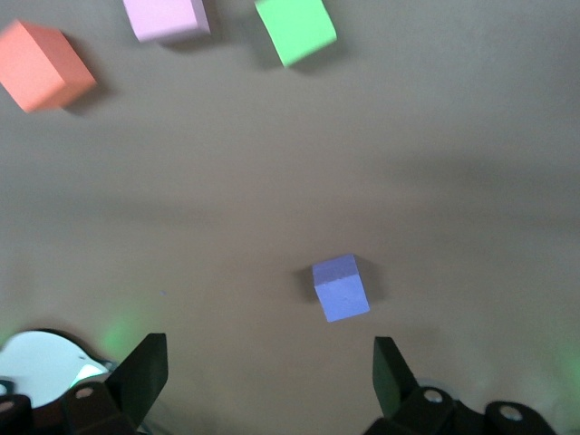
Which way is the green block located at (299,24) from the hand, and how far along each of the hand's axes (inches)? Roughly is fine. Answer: 1 inch right / 9 inches up / 8 inches forward.
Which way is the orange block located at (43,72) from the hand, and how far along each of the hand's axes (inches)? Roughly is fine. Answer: 10 inches left / 8 inches up / 8 inches forward.
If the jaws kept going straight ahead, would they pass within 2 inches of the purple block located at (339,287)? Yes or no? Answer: No.
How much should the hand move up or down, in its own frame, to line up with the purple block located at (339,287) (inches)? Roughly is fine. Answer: The up/down move of the end effector in its own frame that lines it up with the purple block located at (339,287) is 2 inches down.
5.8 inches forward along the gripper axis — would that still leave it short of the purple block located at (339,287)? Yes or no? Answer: Yes.
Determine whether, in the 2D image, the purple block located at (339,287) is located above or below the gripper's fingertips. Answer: The purple block located at (339,287) appears above the gripper's fingertips in the 2D image.
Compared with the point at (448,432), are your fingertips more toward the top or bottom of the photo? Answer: The fingertips are nearer the top of the photo than the point at (448,432).
